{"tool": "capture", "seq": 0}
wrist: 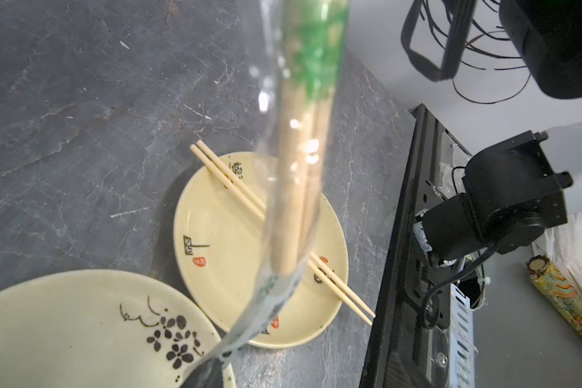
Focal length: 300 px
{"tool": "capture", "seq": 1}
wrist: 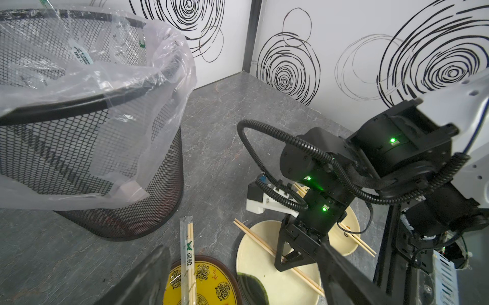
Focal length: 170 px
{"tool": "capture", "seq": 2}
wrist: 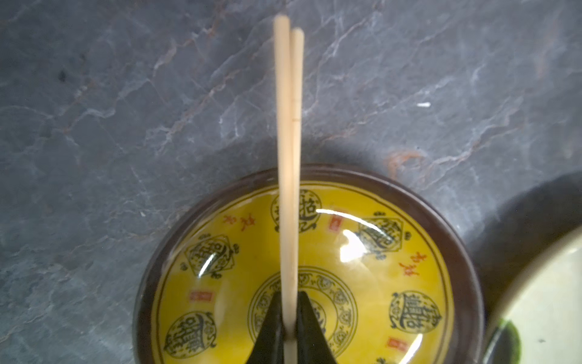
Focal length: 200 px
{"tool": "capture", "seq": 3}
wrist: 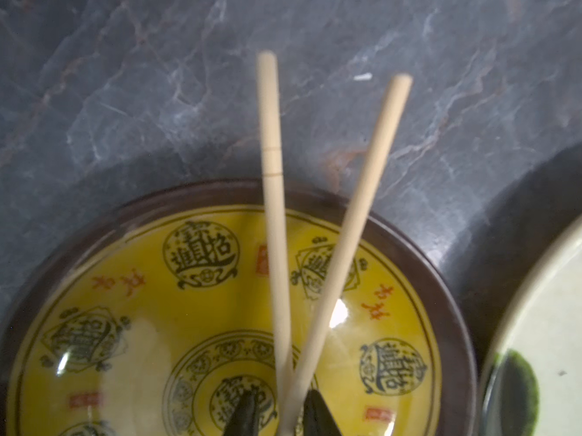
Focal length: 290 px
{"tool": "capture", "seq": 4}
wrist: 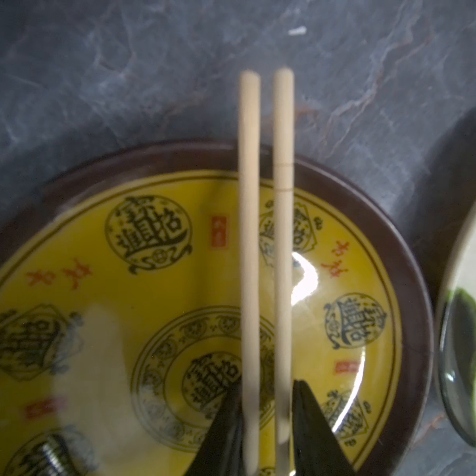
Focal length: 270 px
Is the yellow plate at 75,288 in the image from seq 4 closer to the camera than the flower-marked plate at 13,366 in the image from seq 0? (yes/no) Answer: yes
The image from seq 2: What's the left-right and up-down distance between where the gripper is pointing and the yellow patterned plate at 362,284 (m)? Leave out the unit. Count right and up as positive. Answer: 0.035, 0.003
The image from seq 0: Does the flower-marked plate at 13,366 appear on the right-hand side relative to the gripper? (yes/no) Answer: no
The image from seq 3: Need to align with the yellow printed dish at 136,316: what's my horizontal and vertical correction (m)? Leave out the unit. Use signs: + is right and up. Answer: -0.045, 0.026
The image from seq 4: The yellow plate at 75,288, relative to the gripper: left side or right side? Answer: left
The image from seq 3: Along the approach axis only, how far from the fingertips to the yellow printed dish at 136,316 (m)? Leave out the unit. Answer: 0.009
